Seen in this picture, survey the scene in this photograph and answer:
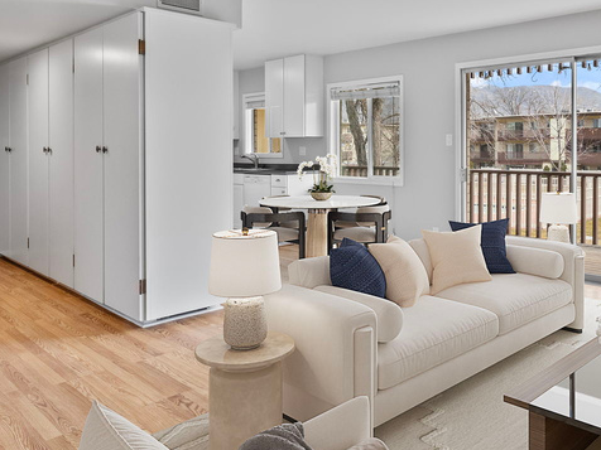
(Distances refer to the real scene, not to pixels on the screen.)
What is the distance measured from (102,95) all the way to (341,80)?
3.54 metres

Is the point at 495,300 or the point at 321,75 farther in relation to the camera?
the point at 321,75

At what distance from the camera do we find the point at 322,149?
774 cm

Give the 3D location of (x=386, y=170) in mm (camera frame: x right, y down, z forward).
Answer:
(1076, -676, 7019)

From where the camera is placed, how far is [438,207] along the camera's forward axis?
20.7ft

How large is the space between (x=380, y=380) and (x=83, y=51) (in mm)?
3628

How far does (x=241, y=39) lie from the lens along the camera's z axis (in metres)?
6.53

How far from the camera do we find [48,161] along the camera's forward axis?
5.62 metres

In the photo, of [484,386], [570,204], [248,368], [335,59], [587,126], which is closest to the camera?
[248,368]

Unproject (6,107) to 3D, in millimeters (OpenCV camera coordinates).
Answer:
(-3041, -1281, 6550)

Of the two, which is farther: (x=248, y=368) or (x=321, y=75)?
(x=321, y=75)

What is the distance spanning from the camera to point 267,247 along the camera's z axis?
2.39m

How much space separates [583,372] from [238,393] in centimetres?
142

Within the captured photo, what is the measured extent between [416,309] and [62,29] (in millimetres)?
3666

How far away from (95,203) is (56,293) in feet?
3.55

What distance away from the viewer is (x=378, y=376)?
2504 mm

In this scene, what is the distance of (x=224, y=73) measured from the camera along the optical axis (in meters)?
4.42

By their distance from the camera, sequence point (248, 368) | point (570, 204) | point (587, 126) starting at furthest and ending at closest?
1. point (587, 126)
2. point (570, 204)
3. point (248, 368)

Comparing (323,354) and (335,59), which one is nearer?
(323,354)

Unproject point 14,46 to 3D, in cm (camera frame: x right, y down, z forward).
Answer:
(-257, -167, 558)

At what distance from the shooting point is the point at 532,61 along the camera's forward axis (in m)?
5.21

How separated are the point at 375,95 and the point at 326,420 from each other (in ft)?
19.0

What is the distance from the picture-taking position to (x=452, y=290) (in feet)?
10.9
